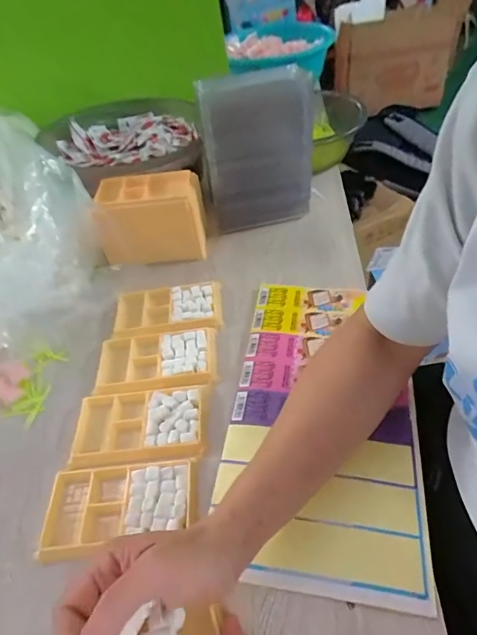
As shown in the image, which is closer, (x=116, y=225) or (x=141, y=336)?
(x=141, y=336)

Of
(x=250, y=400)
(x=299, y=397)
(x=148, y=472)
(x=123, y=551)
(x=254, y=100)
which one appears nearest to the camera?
(x=123, y=551)

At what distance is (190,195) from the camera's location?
619 millimetres

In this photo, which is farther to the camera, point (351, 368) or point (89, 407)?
point (89, 407)

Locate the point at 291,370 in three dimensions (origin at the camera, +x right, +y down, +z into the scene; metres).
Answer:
(0.057, 0.057, 0.460)

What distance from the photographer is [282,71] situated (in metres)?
0.60

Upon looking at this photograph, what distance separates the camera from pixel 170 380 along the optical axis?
0.47 meters

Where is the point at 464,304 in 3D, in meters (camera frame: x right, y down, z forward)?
(0.140, -0.008, 0.268)

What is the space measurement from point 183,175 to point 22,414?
0.37 meters

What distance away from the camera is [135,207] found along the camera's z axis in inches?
22.36

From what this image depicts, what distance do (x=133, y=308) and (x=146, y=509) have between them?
0.883ft

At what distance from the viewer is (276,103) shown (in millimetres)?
589

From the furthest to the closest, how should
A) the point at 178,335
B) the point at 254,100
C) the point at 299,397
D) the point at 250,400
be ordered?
1. the point at 254,100
2. the point at 178,335
3. the point at 250,400
4. the point at 299,397

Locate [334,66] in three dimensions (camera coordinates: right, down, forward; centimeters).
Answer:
(54.0, -141.2, 243.1)

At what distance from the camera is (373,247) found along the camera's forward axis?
125.9cm

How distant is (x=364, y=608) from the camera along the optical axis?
0.31 meters

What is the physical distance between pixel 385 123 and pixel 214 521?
163.9 cm

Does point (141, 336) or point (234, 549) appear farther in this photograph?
point (141, 336)

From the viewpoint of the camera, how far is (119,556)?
0.27 m

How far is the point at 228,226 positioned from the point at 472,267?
0.44 m

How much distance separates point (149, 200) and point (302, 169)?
0.22m

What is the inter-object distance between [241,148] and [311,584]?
50.1 cm

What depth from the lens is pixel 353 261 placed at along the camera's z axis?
0.62 meters
